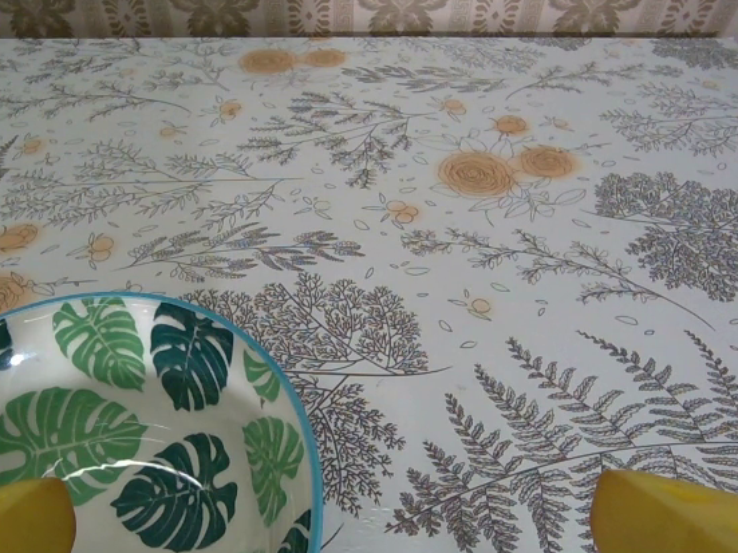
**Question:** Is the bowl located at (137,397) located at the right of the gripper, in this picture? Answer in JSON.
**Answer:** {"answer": false}

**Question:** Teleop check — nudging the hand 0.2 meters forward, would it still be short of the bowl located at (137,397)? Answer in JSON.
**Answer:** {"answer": false}

